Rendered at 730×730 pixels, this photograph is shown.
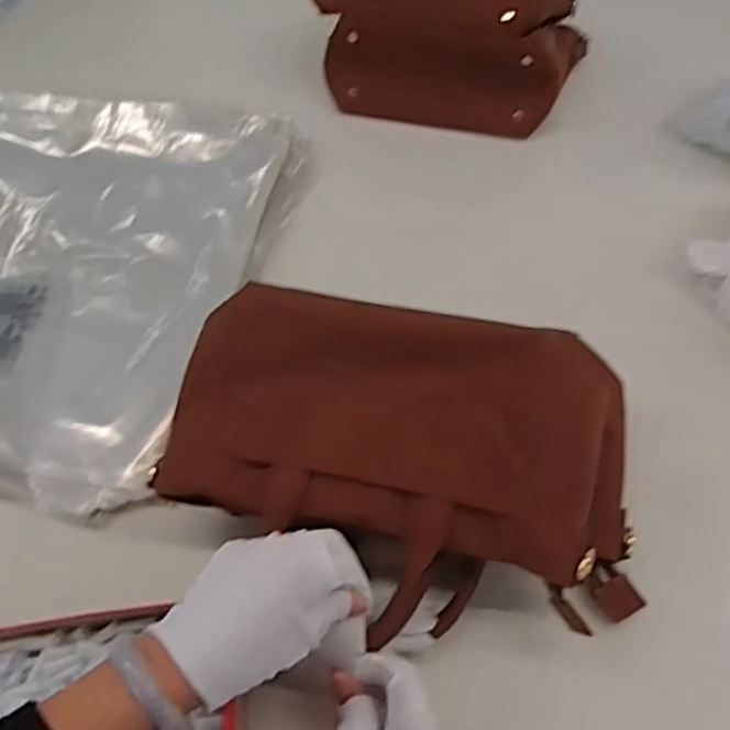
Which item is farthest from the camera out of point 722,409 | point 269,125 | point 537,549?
point 269,125

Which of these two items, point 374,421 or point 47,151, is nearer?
point 374,421

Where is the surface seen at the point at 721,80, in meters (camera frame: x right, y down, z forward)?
(0.377, -0.300, 0.737)

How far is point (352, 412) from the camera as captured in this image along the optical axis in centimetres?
50.2

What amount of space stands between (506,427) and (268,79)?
810 millimetres

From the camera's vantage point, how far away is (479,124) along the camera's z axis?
804 millimetres

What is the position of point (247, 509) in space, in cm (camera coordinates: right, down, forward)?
(-8.3, 10.3, 49.6)

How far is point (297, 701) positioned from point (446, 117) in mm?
627

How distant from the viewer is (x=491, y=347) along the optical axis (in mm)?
483

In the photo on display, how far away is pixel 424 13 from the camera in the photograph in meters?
0.76

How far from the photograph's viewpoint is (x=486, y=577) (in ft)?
1.67

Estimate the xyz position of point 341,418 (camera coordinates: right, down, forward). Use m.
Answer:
(-0.017, 0.038, 0.503)

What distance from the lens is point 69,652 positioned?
482mm

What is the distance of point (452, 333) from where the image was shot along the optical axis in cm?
49.6

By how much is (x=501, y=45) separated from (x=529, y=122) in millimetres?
89

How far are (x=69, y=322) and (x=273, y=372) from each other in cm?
26.0

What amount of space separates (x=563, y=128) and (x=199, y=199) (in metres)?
0.43

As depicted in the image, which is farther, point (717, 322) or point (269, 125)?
point (269, 125)

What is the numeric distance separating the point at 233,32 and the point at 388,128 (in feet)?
1.30

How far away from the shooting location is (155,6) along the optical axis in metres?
1.06

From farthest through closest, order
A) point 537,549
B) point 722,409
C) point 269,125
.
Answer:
point 269,125 > point 722,409 > point 537,549

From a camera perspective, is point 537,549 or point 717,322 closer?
point 537,549

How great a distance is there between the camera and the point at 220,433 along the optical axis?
51.0 centimetres
